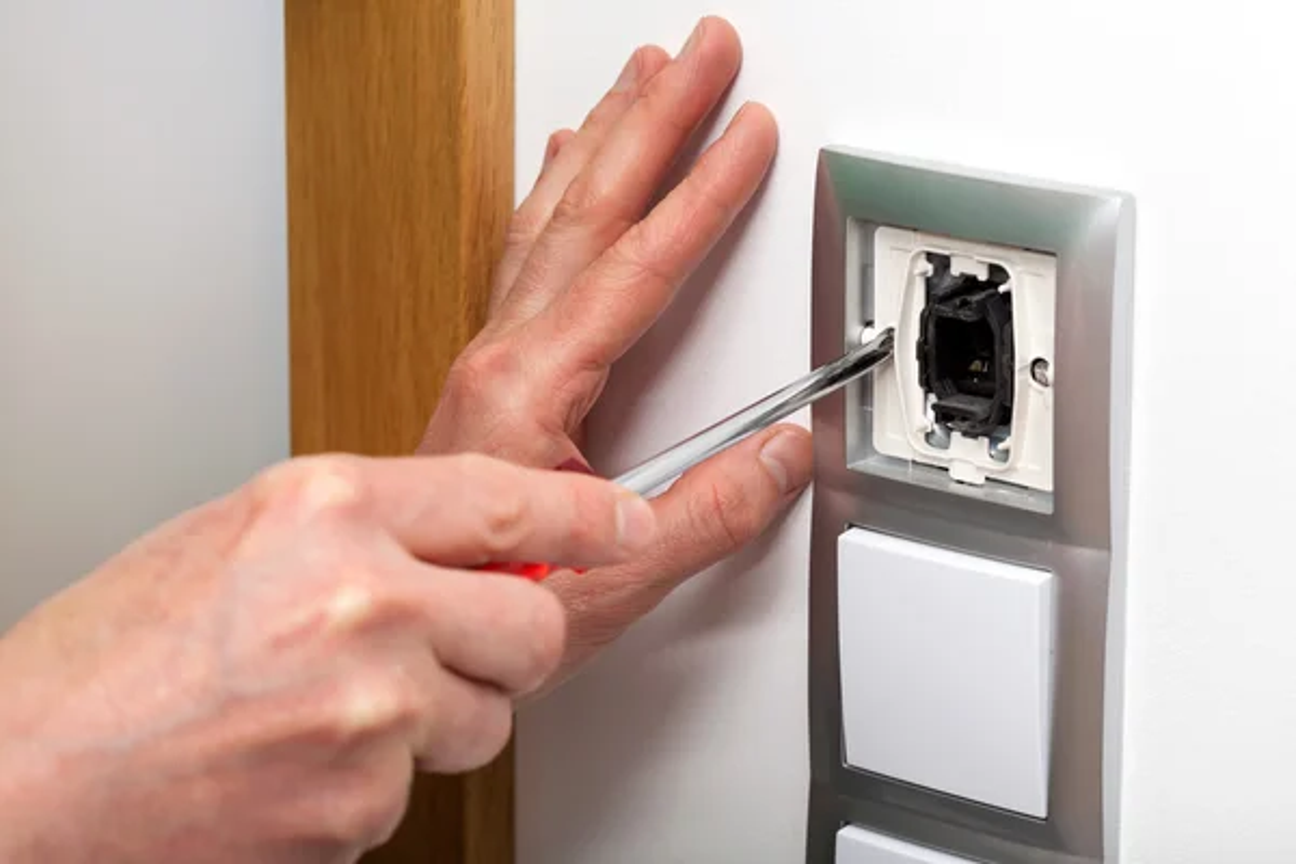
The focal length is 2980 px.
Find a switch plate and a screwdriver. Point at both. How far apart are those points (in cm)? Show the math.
Switch plate: pixel (947, 670), depth: about 68.0 cm
Screwdriver: pixel (737, 428), depth: about 65.7 cm
Offset across the image: about 7.3 cm
Depth offset = 68.0 - 65.7 = 2.3 cm
Distance = sqrt(offset across the image^2 + depth offset^2) = sqrt(7.3^2 + 2.3^2) = 7.7 cm
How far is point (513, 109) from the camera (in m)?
0.758
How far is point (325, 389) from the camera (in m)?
0.816
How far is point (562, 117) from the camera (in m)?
0.747
